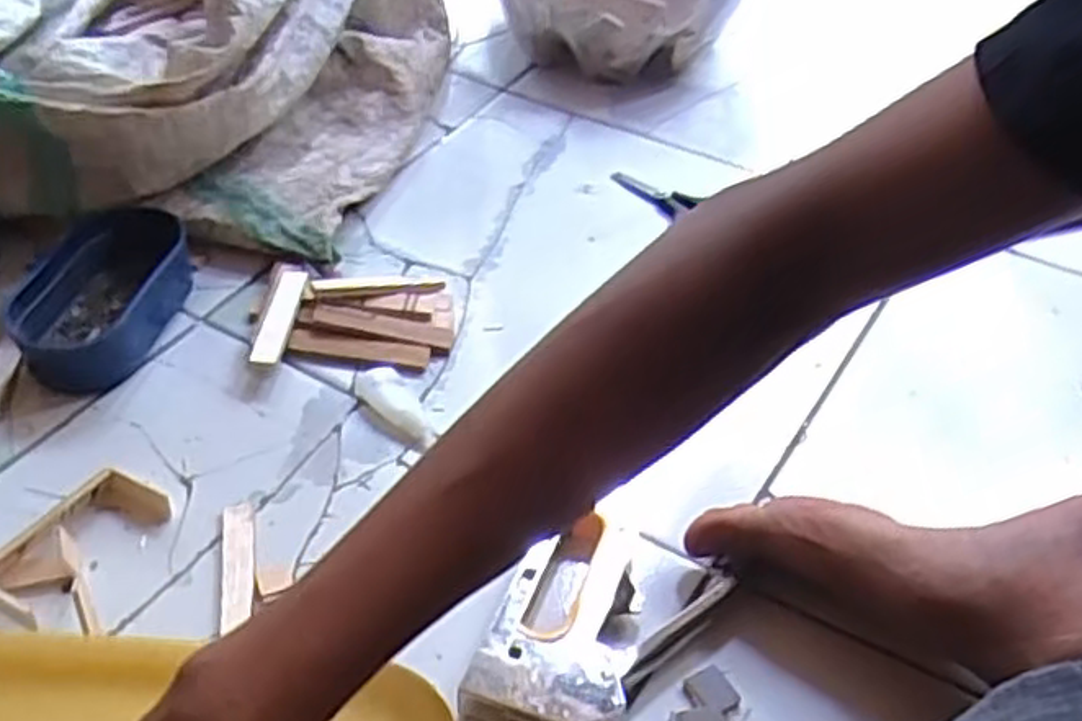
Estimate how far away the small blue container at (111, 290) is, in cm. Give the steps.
Opposite edges: (178, 220), (31, 376)
Actual size ≈ 14.8 cm
Apparent size = √((178 − 31)² + (376 − 220)²) = 214 px
Focal length ≈ 1020 px
Depth = focal length × actual size ÷ apparent size = 1020 × 14.8 ÷ 214 = 70.5 cm
